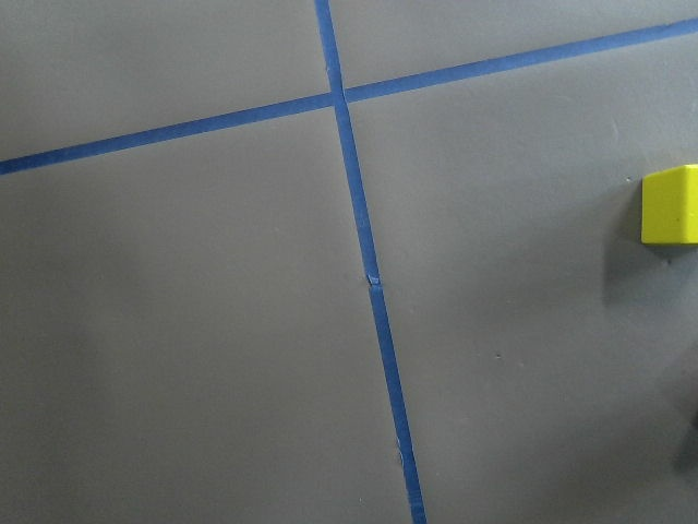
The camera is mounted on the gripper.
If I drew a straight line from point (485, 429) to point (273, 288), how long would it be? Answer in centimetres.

Roughly 18.2 cm in a straight line.

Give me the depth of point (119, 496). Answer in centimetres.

The depth is 37.4 cm.

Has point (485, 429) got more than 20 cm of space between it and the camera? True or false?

true

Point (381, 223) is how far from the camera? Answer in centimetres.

That's 36.1 cm.

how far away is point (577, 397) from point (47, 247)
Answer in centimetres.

Around 39.7 cm.

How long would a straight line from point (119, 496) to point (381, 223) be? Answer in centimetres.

That's roughly 27.8 cm.

